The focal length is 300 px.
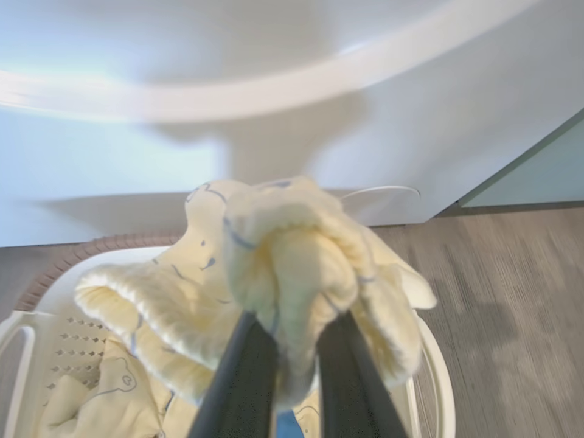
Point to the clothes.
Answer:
(287, 261)

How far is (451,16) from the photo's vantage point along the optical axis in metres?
0.135

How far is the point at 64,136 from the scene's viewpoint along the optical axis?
175mm

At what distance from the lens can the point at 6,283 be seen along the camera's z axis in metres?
0.341

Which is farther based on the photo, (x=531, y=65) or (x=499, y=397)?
(x=499, y=397)

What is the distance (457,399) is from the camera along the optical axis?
0.349 meters

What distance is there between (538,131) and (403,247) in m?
0.230

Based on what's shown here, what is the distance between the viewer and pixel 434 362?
0.200m

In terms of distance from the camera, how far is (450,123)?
19.9 cm

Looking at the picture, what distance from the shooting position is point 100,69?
152mm

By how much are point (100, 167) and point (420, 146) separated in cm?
23.3

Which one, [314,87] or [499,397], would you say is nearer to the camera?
[314,87]

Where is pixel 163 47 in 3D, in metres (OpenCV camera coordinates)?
(-0.064, -0.085, 0.146)

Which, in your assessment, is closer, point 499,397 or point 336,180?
point 336,180

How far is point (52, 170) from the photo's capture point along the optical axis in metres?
0.205

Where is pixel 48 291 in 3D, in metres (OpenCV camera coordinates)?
(-0.173, 0.052, 0.212)

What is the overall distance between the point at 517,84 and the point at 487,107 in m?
0.022

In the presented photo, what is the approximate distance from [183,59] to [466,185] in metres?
0.282
